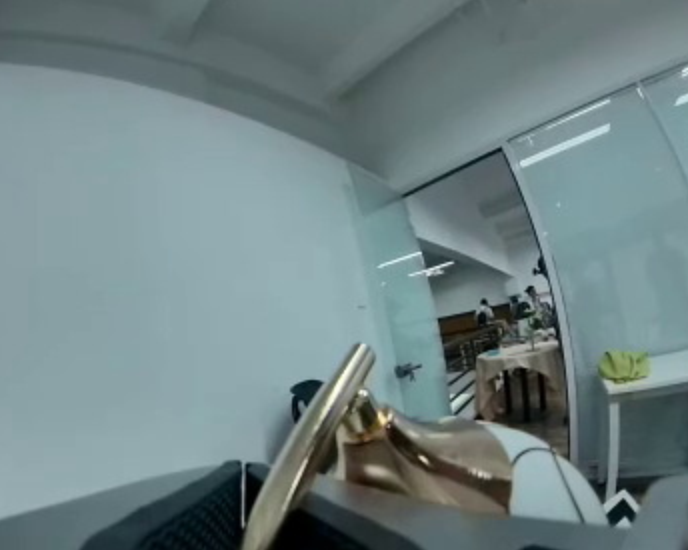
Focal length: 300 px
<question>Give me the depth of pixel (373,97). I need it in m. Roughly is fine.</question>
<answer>2.79 m</answer>
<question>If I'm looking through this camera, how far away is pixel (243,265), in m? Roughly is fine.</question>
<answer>1.21 m</answer>
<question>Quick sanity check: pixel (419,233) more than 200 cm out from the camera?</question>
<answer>yep</answer>
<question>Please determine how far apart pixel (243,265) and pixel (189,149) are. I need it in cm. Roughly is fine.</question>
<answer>58 cm</answer>
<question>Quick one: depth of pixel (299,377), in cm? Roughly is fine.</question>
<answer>128 cm</answer>
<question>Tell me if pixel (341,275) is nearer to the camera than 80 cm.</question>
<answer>nope</answer>
